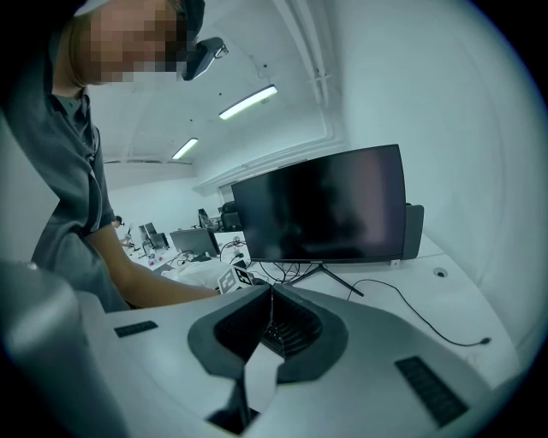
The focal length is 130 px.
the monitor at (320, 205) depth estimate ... 39.9 cm
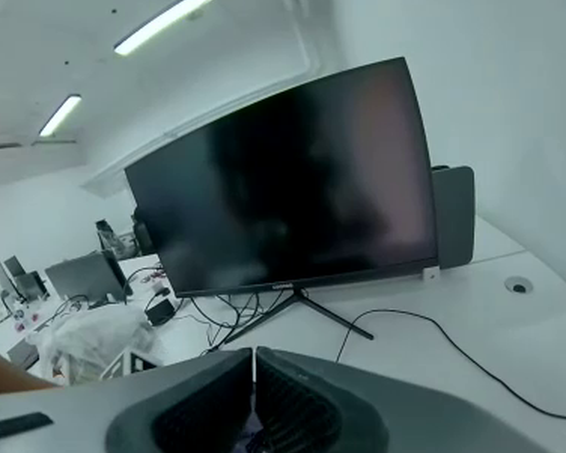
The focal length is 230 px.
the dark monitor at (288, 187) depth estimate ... 40.2 cm
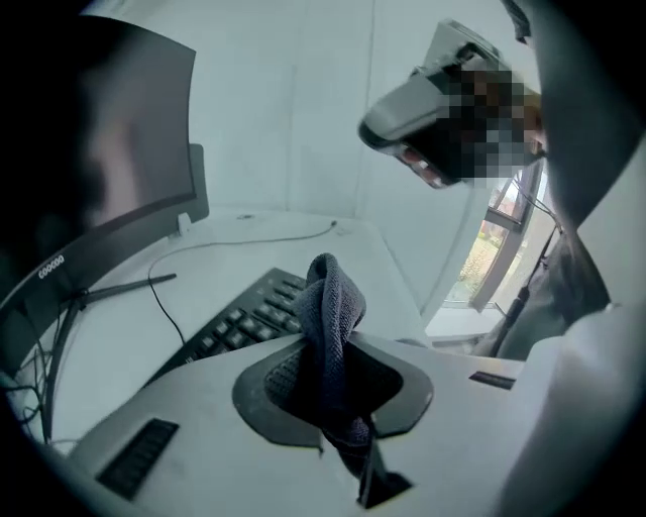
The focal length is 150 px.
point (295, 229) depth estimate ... 43.4 cm
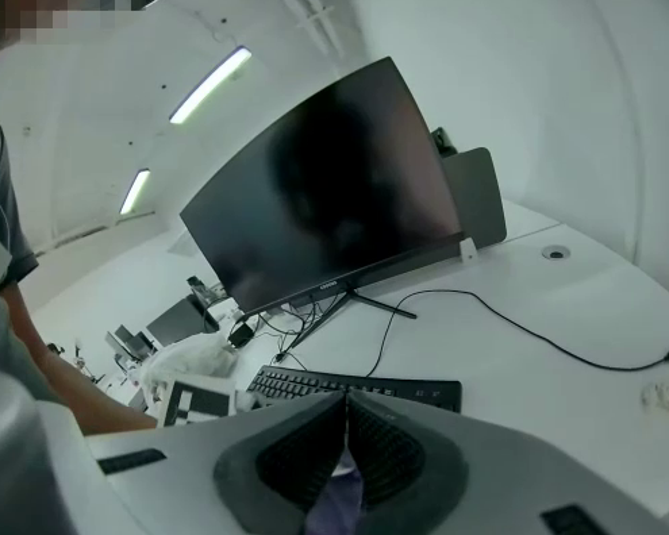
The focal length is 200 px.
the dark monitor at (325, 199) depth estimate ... 39.3 cm
